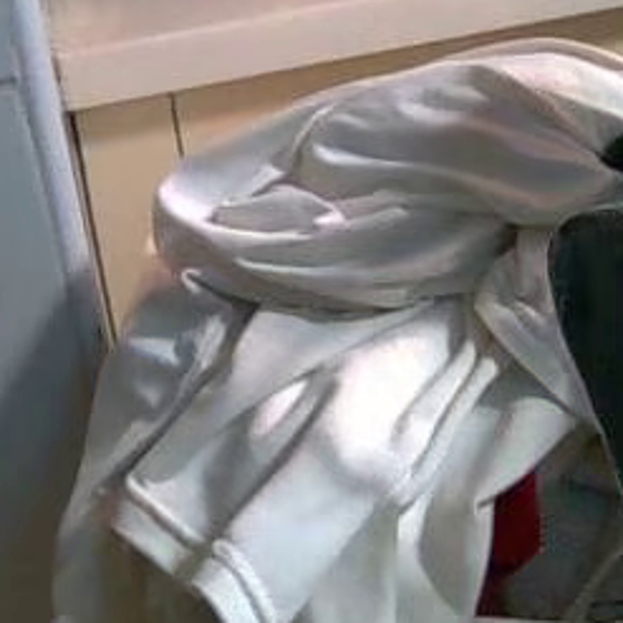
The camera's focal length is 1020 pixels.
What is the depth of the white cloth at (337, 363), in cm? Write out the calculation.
True size ≈ 13.8 cm
Edges: (142, 300), (562, 437)
Size in pixels = sqrt((562 - 142)^2 + (437 - 300)^2) = 442 px
Distance = focal length * true size / size in pixels = 1020 * 13.8 / 442 = 31.8 cm
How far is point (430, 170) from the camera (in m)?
0.323
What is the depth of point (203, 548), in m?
0.263
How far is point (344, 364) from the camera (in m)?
0.297
